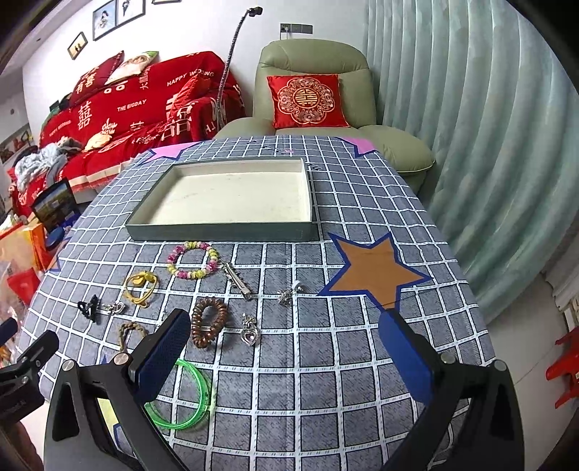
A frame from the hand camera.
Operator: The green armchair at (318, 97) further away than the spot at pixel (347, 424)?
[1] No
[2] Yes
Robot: 2
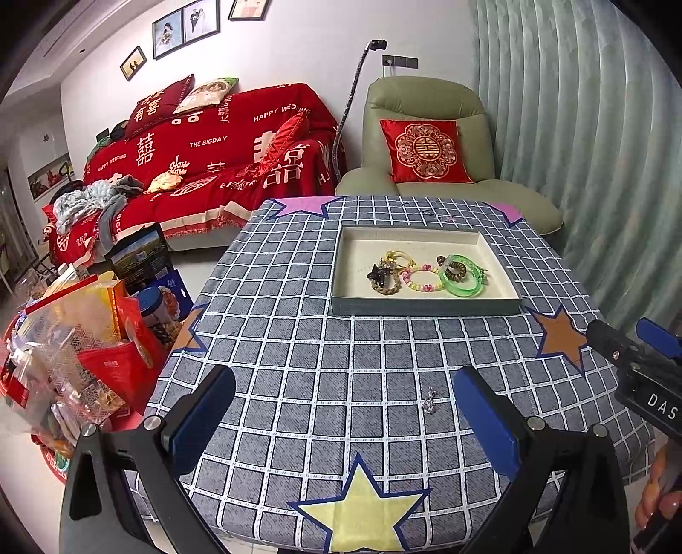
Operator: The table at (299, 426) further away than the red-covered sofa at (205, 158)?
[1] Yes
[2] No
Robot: 2
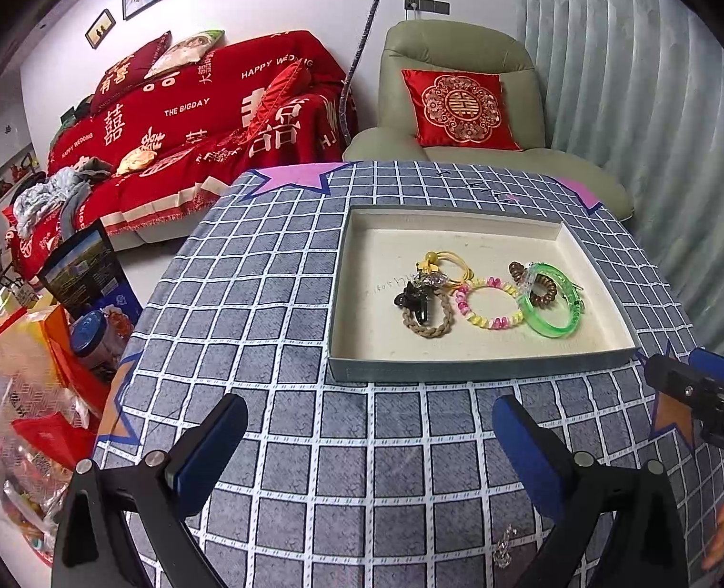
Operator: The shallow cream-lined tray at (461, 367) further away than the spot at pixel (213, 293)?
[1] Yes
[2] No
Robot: 2
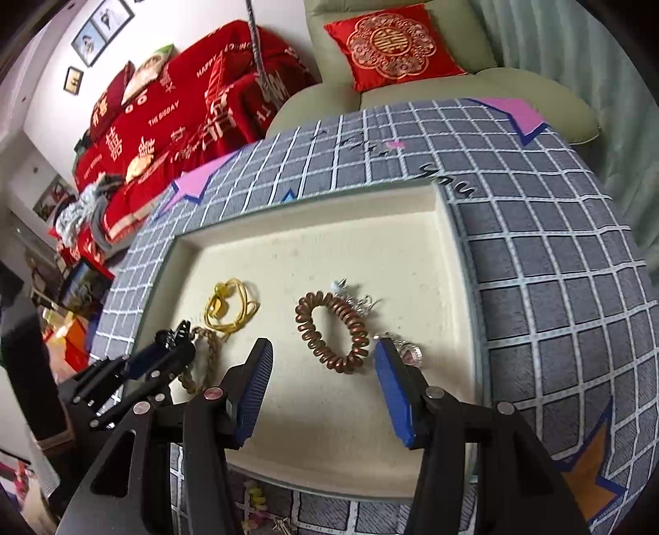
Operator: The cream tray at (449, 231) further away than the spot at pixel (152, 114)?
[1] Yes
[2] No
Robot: 2
